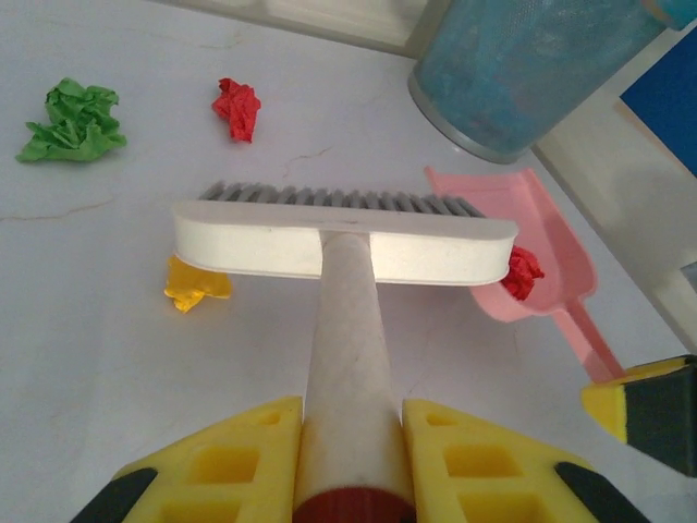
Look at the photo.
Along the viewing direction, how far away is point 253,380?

0.277 metres.

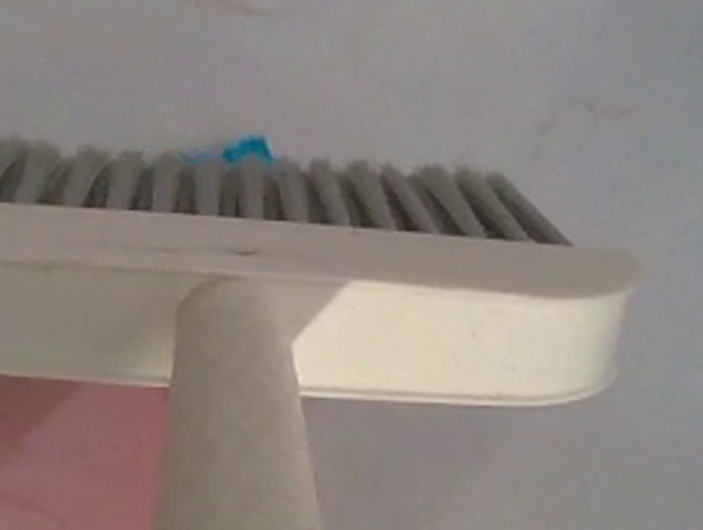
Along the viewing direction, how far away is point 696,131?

0.561 metres.

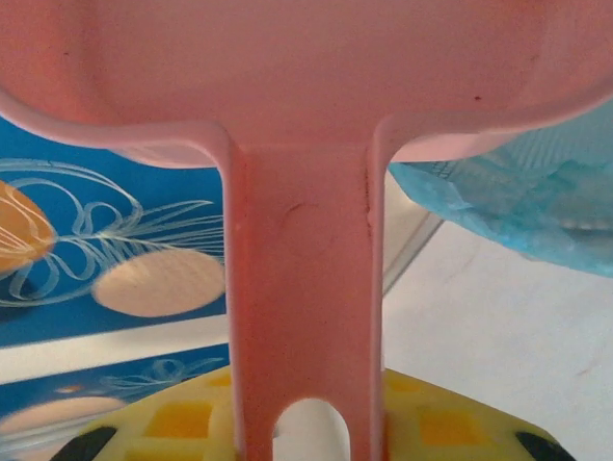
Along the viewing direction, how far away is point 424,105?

0.105 metres.

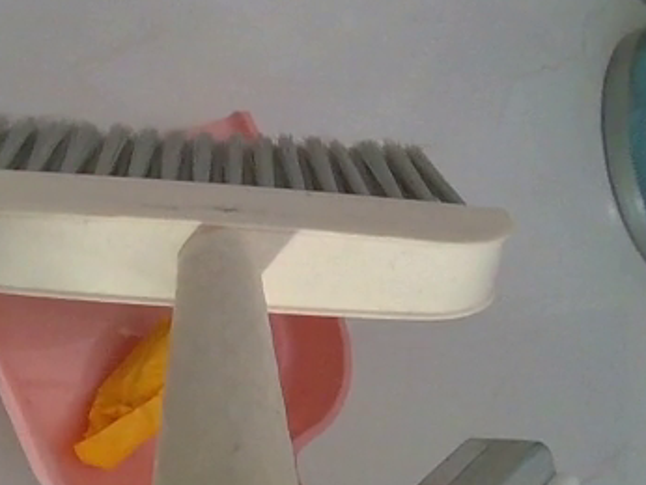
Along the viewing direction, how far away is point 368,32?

0.415 metres.

